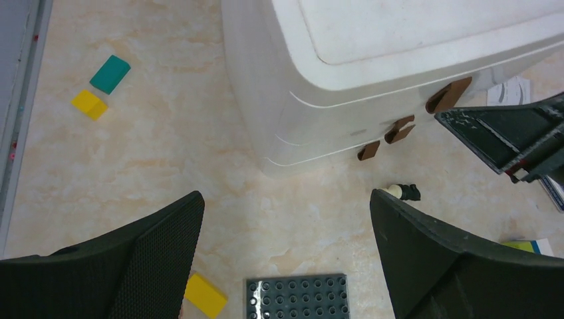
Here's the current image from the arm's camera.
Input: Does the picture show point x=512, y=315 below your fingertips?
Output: yes
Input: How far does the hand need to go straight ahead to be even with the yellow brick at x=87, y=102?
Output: 203 millimetres
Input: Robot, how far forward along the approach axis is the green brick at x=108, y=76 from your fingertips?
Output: 251 millimetres
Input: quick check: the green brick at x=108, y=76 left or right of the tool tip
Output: left
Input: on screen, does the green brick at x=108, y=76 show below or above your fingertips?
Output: above
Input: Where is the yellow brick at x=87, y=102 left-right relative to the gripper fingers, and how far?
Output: 251 millimetres left
